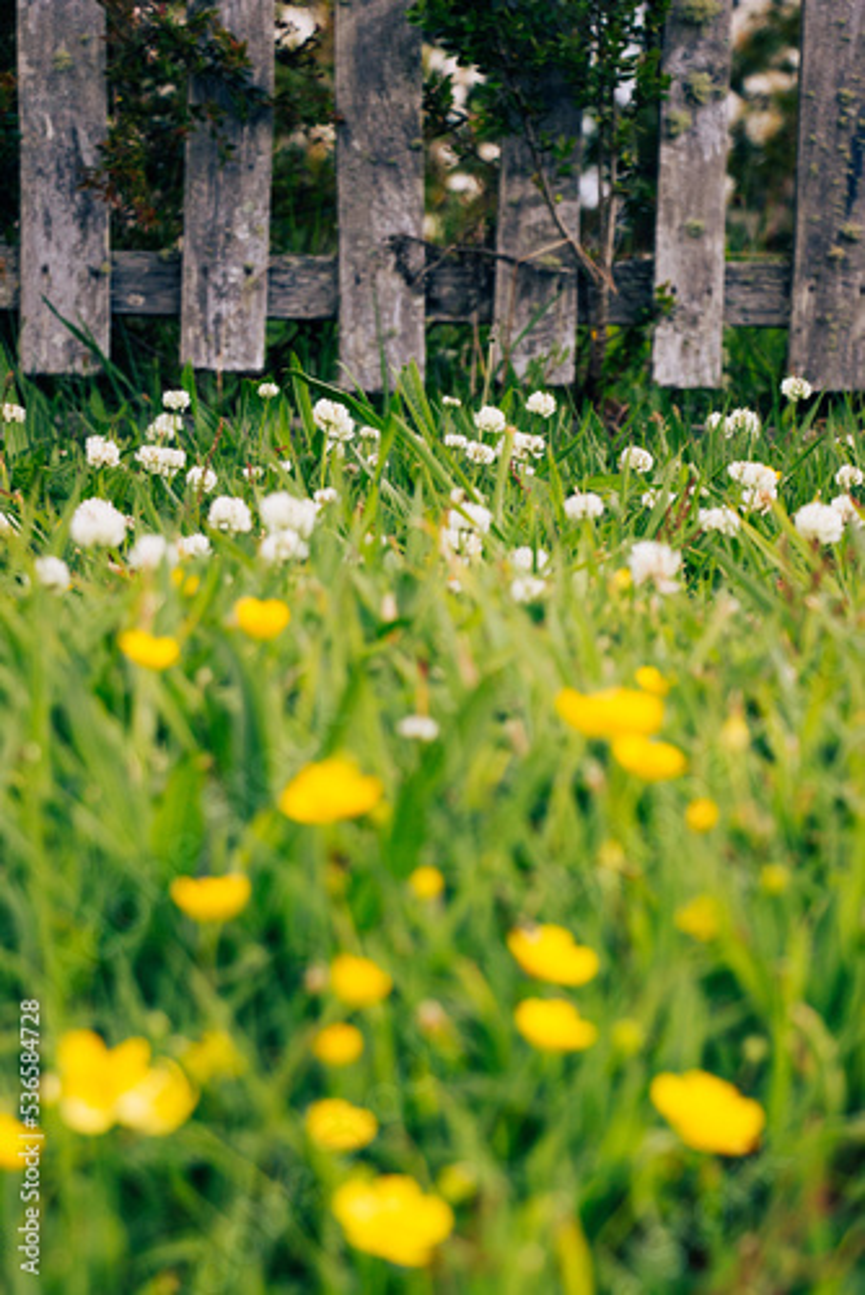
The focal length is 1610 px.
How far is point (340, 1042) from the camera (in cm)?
34.9
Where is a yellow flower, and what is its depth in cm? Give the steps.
Pixel: (392, 1218)
Edge pixels: (335, 1197), (446, 1236)
Size in pixels = √((446 - 335)² + (1236 - 1197)²) = 118 px
True size ≈ 2.4 cm
Distance from the camera = focal length · true size / size in pixels = 1610 · 2.4 / 118 = 32.7 cm
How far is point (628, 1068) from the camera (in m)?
0.351
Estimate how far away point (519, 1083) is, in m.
0.354
